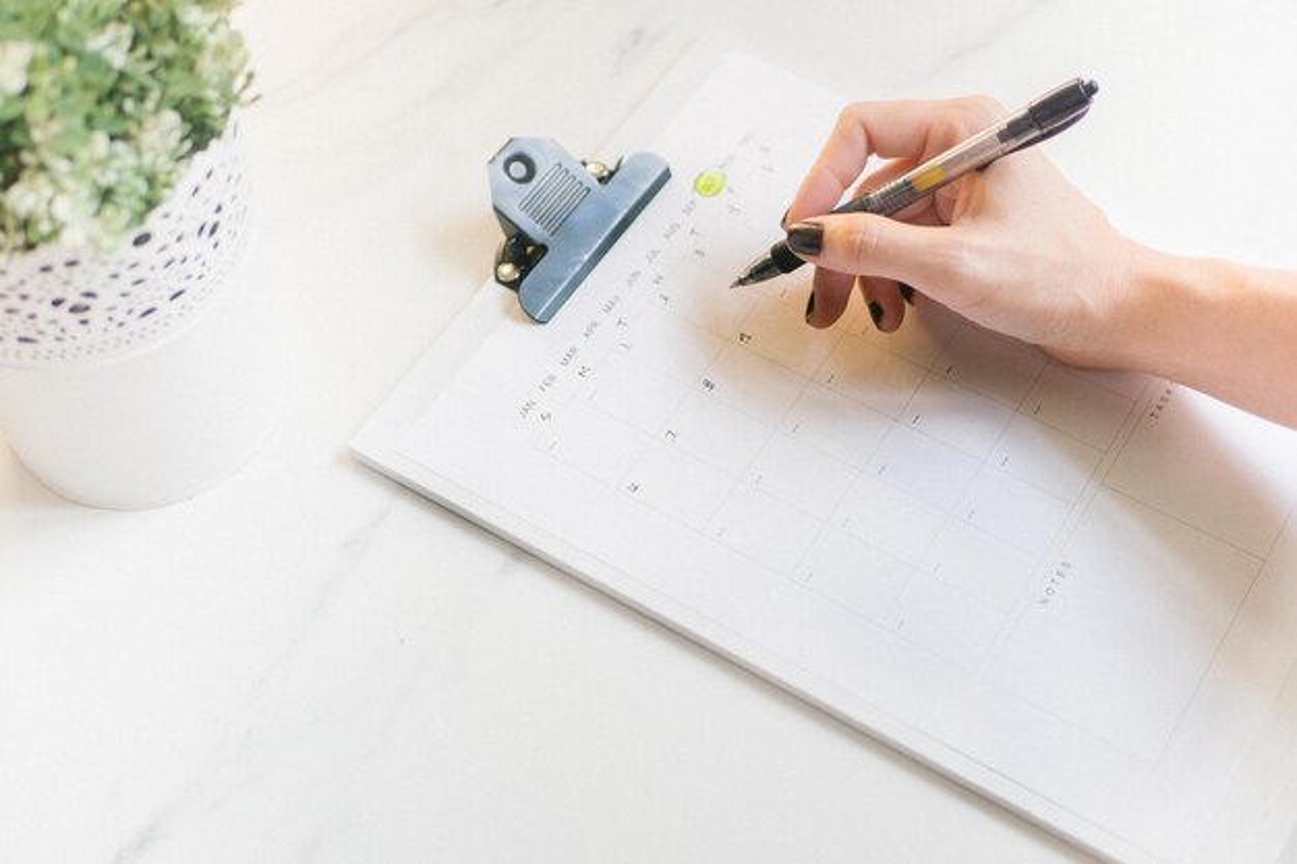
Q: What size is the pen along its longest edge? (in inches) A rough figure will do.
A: Approximately 5 inches.
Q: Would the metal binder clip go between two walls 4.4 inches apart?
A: Yep.
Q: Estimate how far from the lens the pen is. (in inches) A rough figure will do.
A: Approximately 26 inches.
